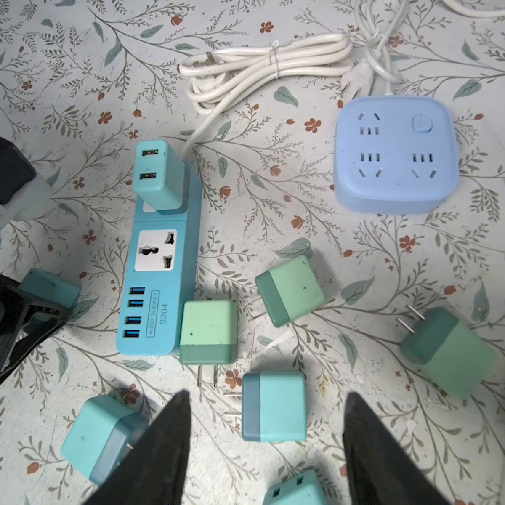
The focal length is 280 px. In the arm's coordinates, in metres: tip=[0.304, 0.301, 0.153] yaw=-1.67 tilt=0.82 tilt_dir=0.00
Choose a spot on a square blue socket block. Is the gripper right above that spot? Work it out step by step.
Square blue socket block: at (275, 413)
Going straight down, the gripper lands at: (282, 380)
Gap right in the image ≈ -0.005 m
Gap up in the image ≈ -0.020 m
Image right, in the arm's axes = (cos(yaw), sin(yaw)) = (cos(-1.67), sin(-1.67)) = (-0.099, -0.995)
Image up, in the arm's axes = (-sin(yaw), cos(yaw)) = (0.995, -0.099)
Move = gap right * image right + gap up * image up = -0.005 * (-0.099, -0.995) + (-0.020) * (0.995, -0.099) = (-0.019, 0.007) m
Goal = tip + move = (0.304, 0.301) + (-0.019, 0.007) = (0.285, 0.308) m
Distance to move = sqrt((-0.019)^2 + 0.007^2) = 0.02025 m
Lined up (within 0.02 m)? 0.02025 >= 0.02, so no
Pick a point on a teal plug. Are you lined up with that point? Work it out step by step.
Teal plug: at (443, 346)
Going straight down, the gripper lands at: (282, 380)
Gap right in the image ≈ 0.113 m
Gap up in the image ≈ 0.019 m
Image right, in the arm's axes = (cos(yaw), sin(yaw)) = (cos(-1.67), sin(-1.67)) = (-0.099, -0.995)
Image up, in the arm's axes = (-sin(yaw), cos(yaw)) = (0.995, -0.099)
Move = gap right * image right + gap up * image up = 0.113 * (-0.099, -0.995) + 0.019 * (0.995, -0.099) = (0.008, -0.114) m
Goal = tip + move = (0.304, 0.301) + (0.008, -0.114) = (0.312, 0.187) m
Distance to move = sqrt(0.008^2 + (-0.114)^2) = 0.114 m
Lined up (within 0.02 m)? 0.114 >= 0.02, so no
